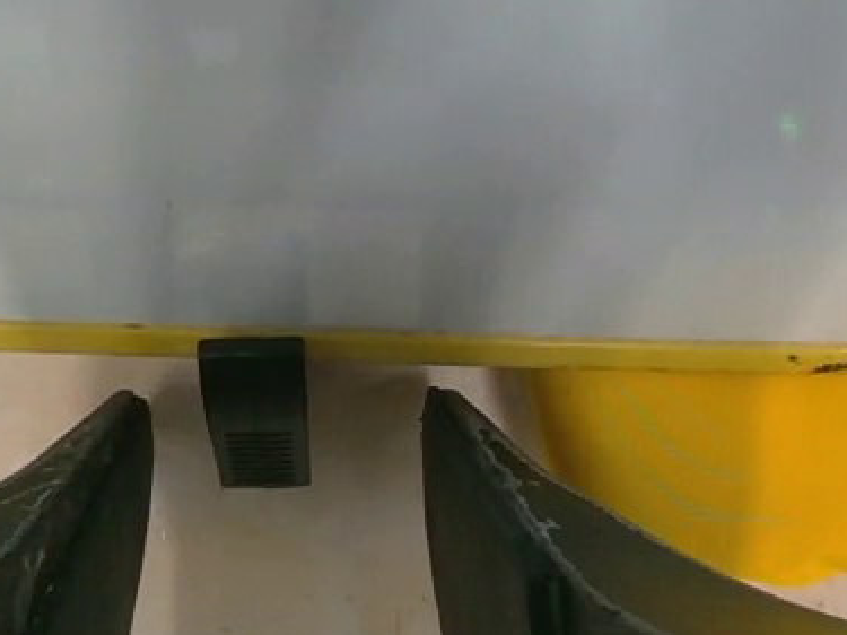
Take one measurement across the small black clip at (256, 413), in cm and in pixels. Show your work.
Real size ≈ 1.3 cm
Edges: (206, 415), (307, 411)
Size in pixels = √((307 − 206)² + (415 − 411)²) = 101 px
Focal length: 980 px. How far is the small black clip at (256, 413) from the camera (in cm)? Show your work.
Depth = focal length × real size / size in pixels = 980 × 1.3 / 101 = 12.6 cm
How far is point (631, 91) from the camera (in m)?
0.090
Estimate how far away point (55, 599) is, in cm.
8.6
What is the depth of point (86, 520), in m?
0.098
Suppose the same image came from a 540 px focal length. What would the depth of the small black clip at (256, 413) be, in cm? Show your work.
Depth = focal length × real size / size in pixels = 540 × 1.3 / 101 = 7.0 cm
